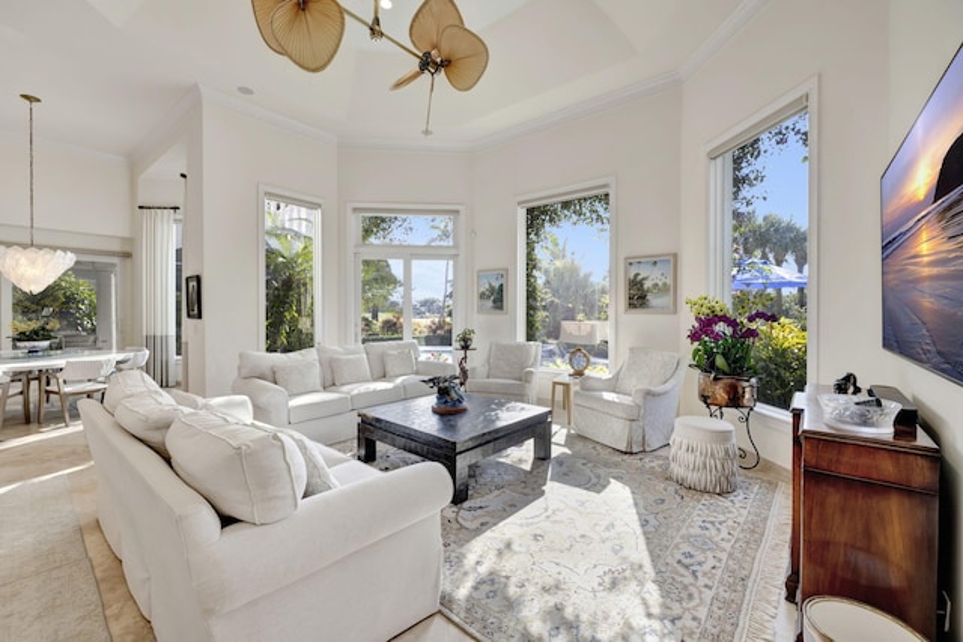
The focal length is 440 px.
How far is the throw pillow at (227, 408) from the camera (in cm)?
312.5
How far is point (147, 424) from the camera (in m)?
1.86
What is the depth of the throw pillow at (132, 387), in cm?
233.8
